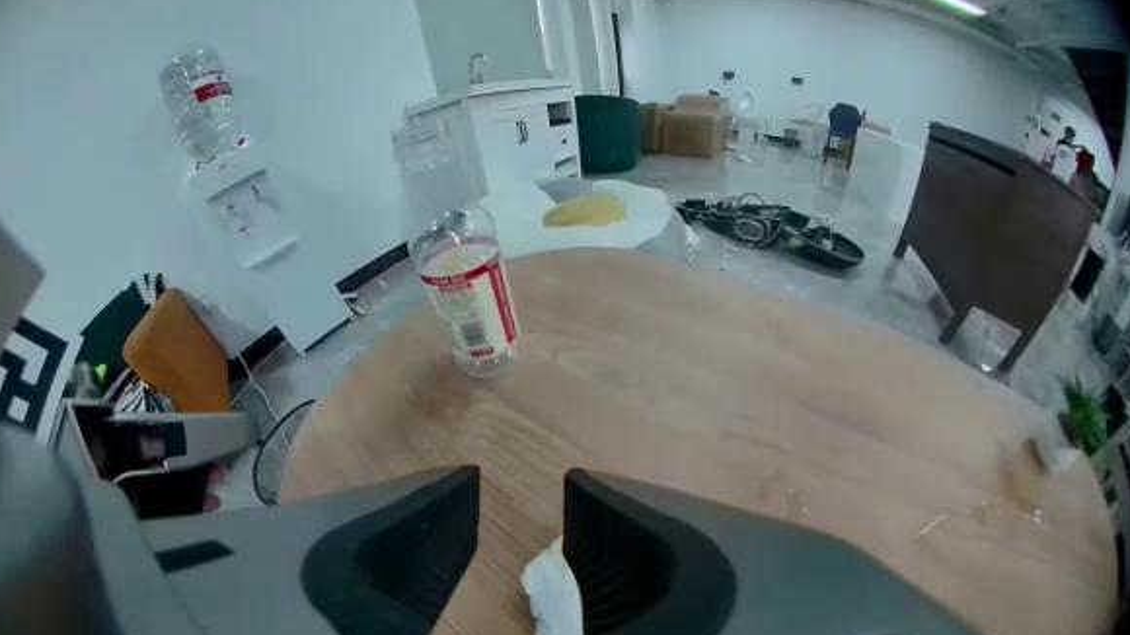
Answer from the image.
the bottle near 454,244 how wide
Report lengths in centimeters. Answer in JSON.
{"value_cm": 6.1}
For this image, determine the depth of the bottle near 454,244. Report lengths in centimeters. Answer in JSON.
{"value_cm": 18.1}
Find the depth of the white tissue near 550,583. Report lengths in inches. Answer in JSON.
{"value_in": 4.9}
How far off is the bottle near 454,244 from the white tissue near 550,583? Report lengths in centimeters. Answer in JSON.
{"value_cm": 20.5}
